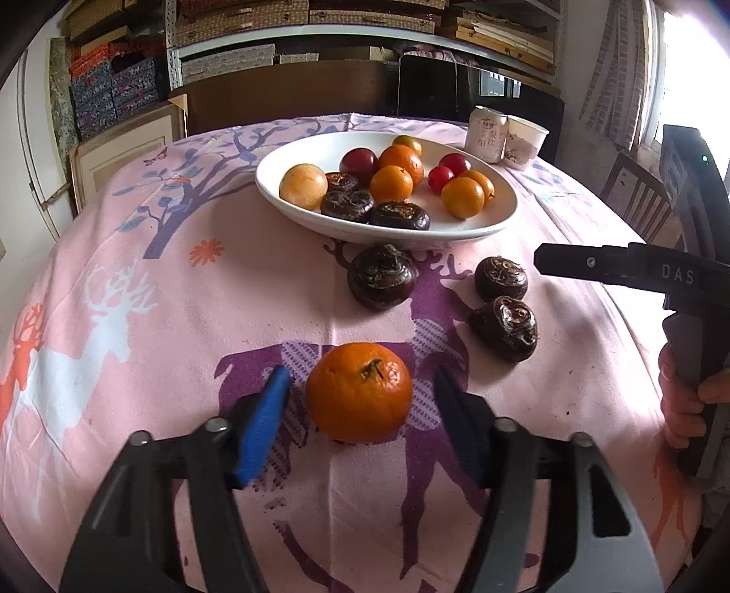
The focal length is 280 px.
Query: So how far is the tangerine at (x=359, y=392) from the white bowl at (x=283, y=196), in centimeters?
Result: 15.8 centimeters
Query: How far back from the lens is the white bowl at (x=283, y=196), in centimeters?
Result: 19.5 centimeters
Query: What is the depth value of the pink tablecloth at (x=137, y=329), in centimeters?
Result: 14.8 centimeters
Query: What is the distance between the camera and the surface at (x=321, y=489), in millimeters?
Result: 102 millimeters
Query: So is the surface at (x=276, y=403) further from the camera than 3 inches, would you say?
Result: yes
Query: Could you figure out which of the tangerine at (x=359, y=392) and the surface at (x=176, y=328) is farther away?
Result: the surface at (x=176, y=328)
